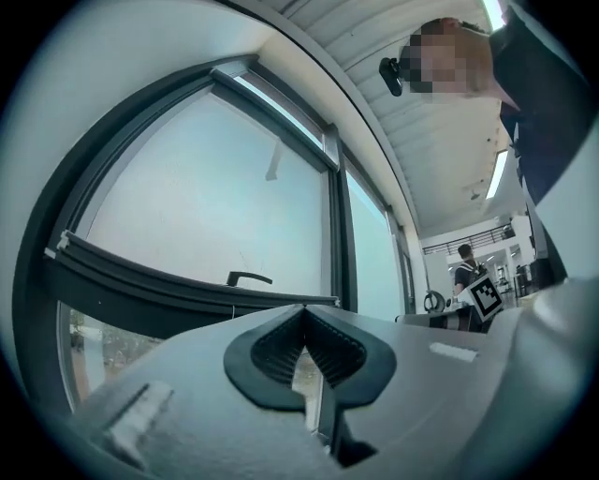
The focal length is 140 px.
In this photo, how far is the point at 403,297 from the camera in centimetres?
160.5

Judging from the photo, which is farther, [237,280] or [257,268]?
[257,268]

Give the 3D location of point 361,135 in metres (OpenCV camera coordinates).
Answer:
(0.605, -0.999, 1.172)

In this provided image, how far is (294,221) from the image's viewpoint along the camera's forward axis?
0.583 meters

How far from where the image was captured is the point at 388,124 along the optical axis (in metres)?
1.222

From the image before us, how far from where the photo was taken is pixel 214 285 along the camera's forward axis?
268 millimetres

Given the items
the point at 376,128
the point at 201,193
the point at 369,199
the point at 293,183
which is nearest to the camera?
the point at 201,193

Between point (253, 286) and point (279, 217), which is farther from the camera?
point (279, 217)

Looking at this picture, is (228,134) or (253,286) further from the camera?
(228,134)

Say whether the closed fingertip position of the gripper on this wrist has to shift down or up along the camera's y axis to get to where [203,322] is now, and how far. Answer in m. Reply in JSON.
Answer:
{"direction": "down", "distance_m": 0.121}

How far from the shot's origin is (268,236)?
47.7cm

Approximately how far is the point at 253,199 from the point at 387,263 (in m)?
1.561

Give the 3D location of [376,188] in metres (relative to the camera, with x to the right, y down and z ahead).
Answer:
(1.073, -0.664, 1.813)

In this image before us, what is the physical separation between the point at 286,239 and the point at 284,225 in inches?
2.19

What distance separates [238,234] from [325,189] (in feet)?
1.854

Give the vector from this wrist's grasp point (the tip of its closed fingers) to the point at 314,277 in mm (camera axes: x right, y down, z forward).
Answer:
(51, 126, 473)

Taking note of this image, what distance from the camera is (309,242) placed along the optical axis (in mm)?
616

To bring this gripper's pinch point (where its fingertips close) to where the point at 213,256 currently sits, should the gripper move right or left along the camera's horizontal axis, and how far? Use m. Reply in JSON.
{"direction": "left", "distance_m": 0.239}

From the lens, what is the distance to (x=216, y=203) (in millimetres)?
374

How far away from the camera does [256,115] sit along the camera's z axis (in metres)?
0.512

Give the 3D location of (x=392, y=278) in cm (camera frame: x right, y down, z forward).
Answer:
(108.7, 51.3, 146.9)

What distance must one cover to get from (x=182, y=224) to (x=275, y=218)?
1.004 ft

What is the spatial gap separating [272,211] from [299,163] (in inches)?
14.77

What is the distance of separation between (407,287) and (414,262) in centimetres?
101.0

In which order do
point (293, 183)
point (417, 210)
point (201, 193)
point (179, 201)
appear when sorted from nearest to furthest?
1. point (179, 201)
2. point (201, 193)
3. point (293, 183)
4. point (417, 210)

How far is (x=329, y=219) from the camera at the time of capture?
0.686 metres

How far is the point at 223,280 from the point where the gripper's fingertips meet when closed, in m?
0.321
